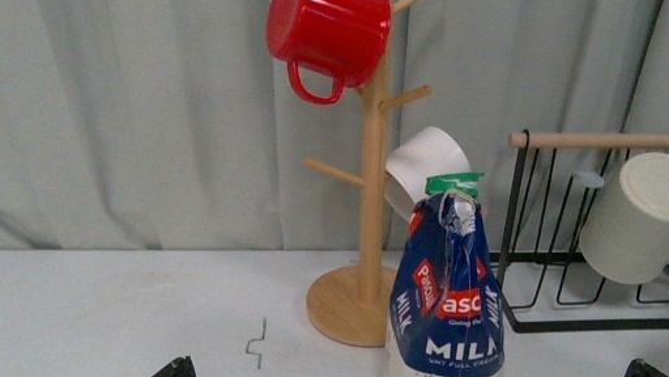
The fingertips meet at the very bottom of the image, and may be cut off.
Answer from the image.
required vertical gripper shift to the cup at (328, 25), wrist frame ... 1.0 in up
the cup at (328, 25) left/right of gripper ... Left
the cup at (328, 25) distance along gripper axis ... 12.2 in
